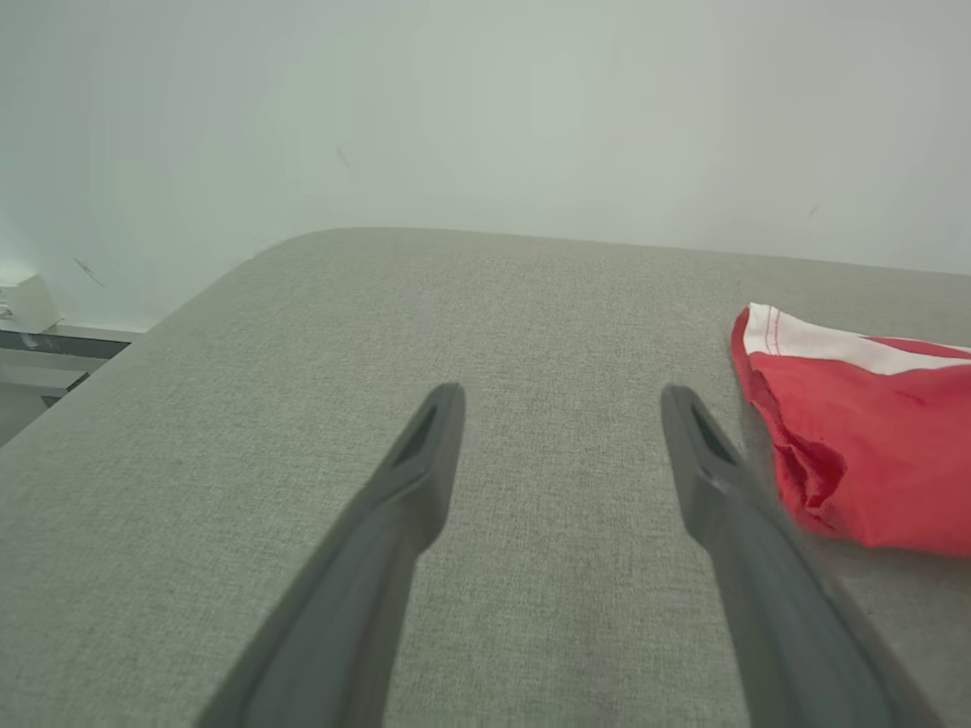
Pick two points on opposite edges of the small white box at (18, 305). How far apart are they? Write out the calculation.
Physical size ≈ 10.8 cm
Endpoints: (1, 271), (32, 332)
Size in the image = sqrt((32 - 1)^2 + (332 - 271)^2) = 68 px
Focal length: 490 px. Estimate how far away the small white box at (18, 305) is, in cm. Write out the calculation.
Distance = focal length * physical size / size in the image = 490 * 10.8 / 68 = 77.8 cm
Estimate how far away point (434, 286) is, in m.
0.358
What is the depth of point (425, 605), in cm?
18.0
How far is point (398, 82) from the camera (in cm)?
56.0
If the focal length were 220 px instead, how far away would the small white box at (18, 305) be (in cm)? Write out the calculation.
Distance = focal length * physical size / size in the image = 220 * 10.8 / 68 = 34.9 cm
